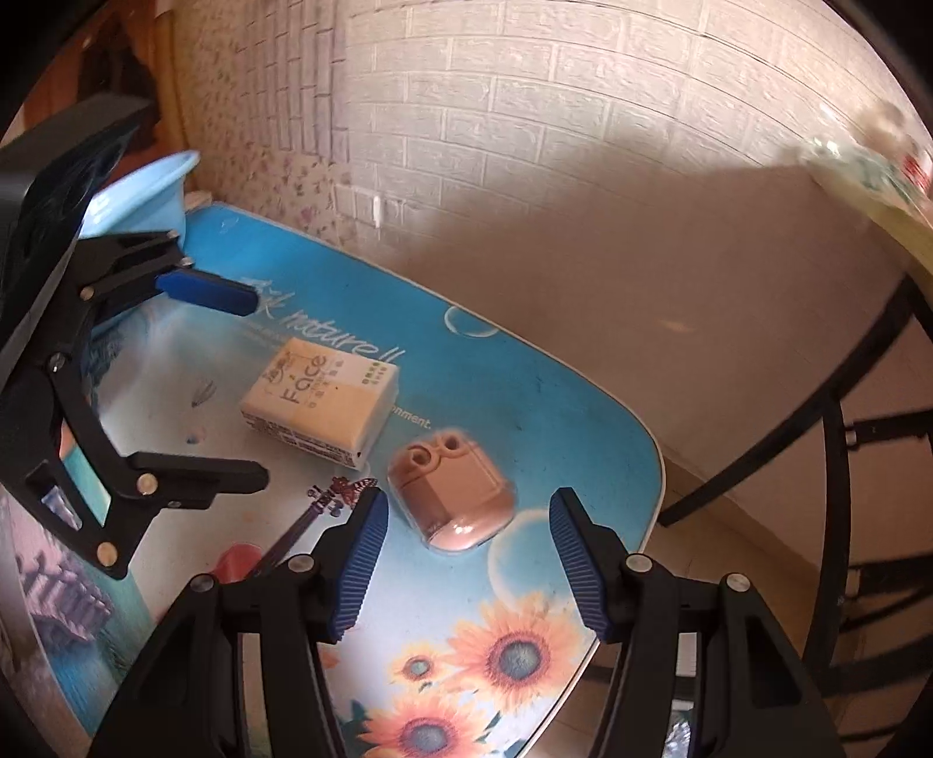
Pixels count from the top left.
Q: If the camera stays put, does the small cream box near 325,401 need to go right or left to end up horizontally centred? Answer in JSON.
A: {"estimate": "right"}
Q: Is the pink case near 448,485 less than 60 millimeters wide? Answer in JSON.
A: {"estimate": true}
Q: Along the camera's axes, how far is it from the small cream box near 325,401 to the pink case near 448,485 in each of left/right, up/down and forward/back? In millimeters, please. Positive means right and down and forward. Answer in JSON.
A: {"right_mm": 53, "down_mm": 29, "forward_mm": -20}
